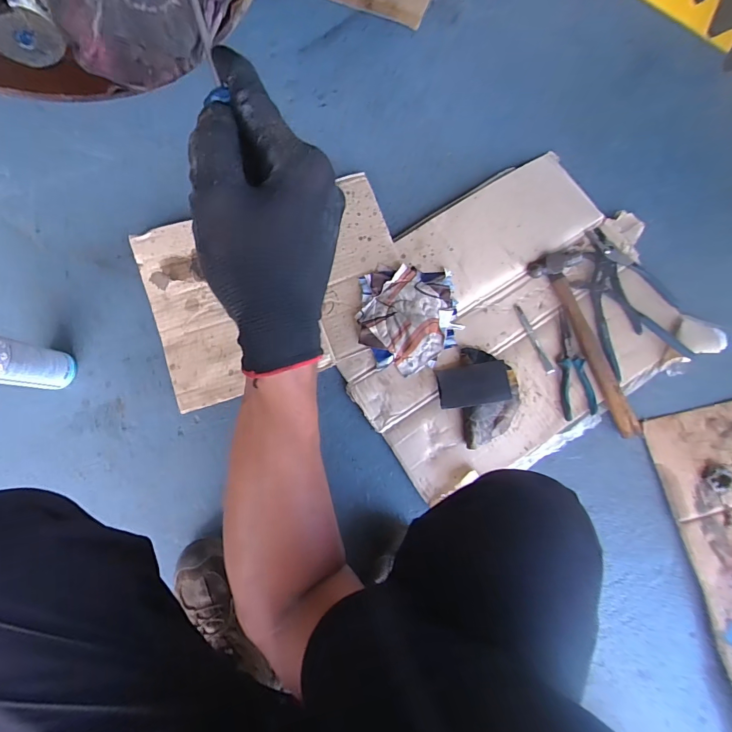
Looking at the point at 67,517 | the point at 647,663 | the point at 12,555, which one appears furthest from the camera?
the point at 647,663

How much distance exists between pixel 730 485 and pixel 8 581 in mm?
1081

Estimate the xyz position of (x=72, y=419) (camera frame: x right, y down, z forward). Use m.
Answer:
(-0.492, 0.090, 0.646)

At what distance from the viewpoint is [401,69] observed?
79.1 centimetres

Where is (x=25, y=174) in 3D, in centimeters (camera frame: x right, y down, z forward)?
(-65.4, -36.7, 74.1)

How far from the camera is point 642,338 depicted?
2.387ft

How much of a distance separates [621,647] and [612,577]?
0.110m

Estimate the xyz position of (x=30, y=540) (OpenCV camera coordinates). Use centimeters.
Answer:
(-24.3, 12.6, 27.9)

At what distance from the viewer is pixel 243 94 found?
8.36 inches

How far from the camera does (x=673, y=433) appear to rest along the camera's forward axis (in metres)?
0.721

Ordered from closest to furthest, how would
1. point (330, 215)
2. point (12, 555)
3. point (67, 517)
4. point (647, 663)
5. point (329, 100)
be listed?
point (330, 215), point (12, 555), point (67, 517), point (647, 663), point (329, 100)

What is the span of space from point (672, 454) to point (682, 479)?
0.050 metres

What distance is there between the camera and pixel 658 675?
2.101ft

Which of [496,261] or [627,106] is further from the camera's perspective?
[627,106]

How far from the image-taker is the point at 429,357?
0.678m

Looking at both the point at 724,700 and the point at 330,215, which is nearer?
the point at 330,215

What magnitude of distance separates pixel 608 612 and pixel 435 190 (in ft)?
2.602

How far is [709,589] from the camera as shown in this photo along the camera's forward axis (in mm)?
714

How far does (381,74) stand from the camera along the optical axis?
31.21 inches

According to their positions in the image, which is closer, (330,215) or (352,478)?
(330,215)

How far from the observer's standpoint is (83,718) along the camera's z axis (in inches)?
10.43

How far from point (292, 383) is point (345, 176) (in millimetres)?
619

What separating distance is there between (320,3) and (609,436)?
103.6cm
